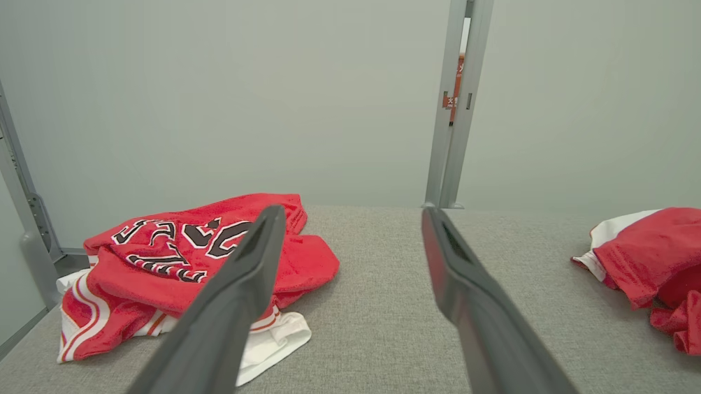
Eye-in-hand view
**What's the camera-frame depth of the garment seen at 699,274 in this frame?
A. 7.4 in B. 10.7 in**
B.

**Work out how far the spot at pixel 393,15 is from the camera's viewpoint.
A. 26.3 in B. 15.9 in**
A.

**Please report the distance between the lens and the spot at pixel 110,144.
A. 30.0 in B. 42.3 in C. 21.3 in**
A.

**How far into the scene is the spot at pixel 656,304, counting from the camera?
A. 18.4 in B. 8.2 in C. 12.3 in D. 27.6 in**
C.

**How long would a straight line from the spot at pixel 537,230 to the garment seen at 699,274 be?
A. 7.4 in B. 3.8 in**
A.

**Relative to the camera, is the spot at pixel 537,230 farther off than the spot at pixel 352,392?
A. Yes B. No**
A.

